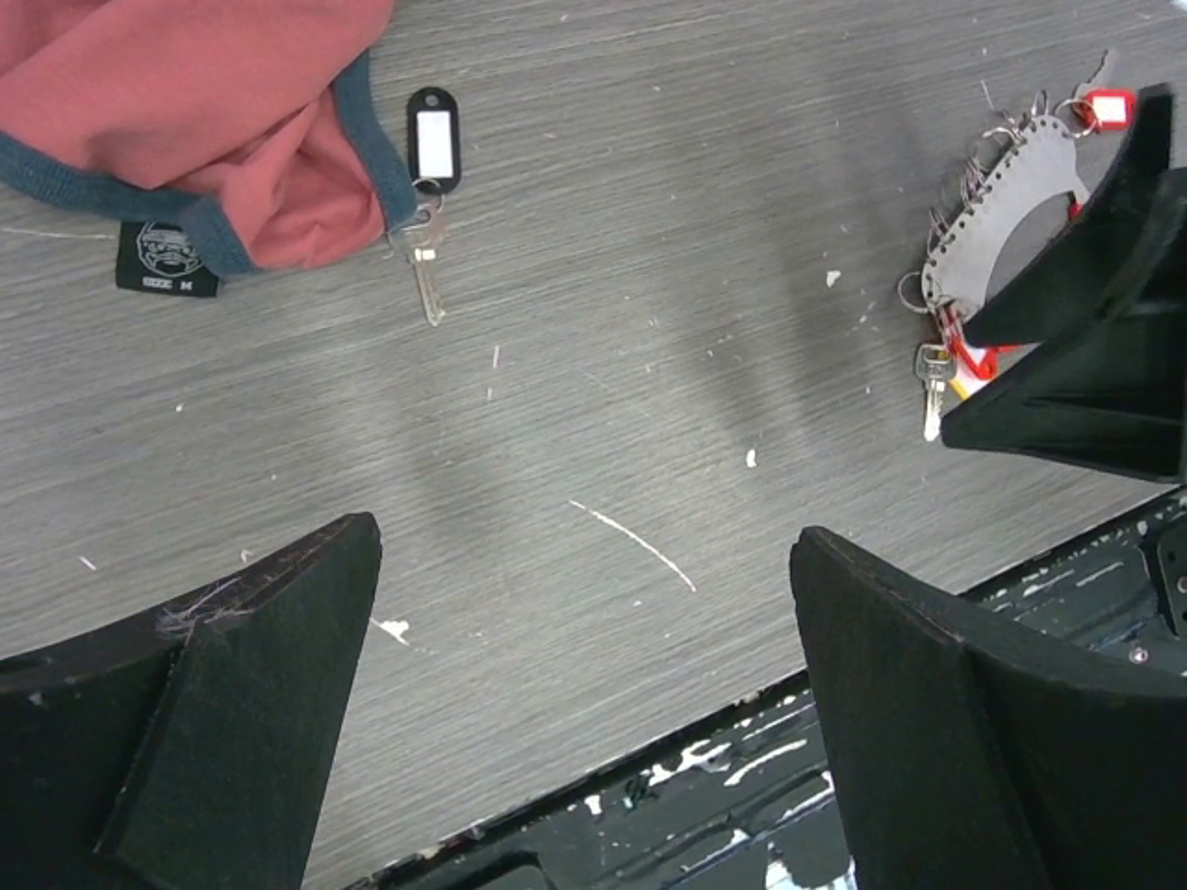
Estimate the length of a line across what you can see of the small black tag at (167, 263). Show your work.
Actual size ≈ 2.7 cm
Opposite edges: (165, 294), (171, 227)
Size in the image = √((171 − 165)² + (294 − 227)²) = 67 px
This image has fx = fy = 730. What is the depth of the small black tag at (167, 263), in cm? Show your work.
Depth = focal length × actual size / size in the image = 730 × 2.7 / 67 = 29.4 cm
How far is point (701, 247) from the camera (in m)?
0.359
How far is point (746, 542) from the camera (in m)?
0.368
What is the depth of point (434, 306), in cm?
32.1
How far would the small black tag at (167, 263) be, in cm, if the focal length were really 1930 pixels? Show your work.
Depth = focal length × actual size / size in the image = 1930 × 2.7 / 67 = 77.8 cm
